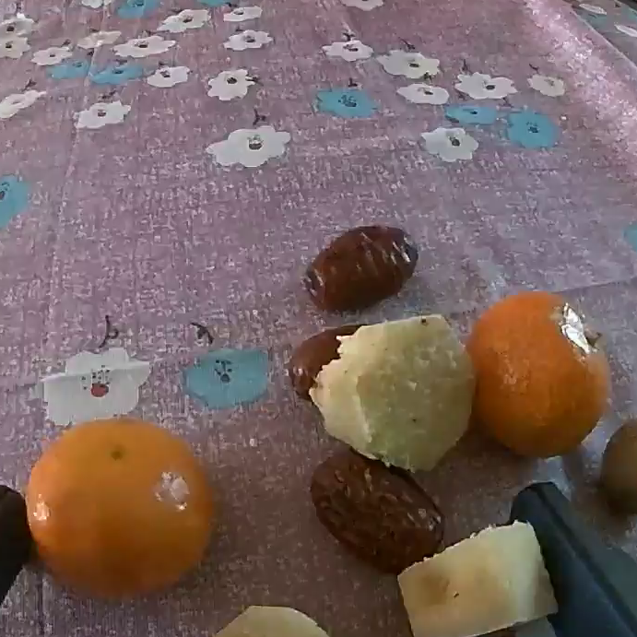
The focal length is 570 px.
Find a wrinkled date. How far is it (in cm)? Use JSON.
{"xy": [376, 520], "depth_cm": 9.9}
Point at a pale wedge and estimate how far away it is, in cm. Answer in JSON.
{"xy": [476, 582], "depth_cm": 8.1}
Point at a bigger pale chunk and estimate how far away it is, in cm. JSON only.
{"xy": [394, 387], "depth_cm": 9.9}
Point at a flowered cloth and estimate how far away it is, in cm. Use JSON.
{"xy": [132, 200], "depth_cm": 16.8}
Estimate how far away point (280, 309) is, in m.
0.143
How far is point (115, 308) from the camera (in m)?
0.143
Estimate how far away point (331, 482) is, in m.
0.102
